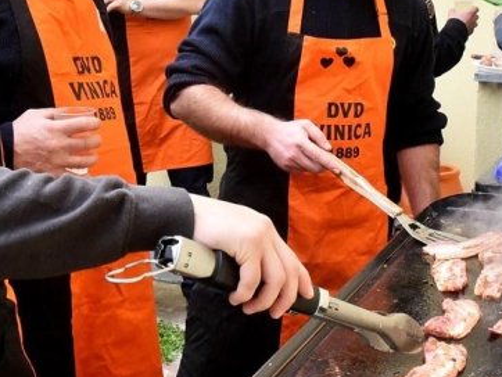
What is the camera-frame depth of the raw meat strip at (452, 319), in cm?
226.4
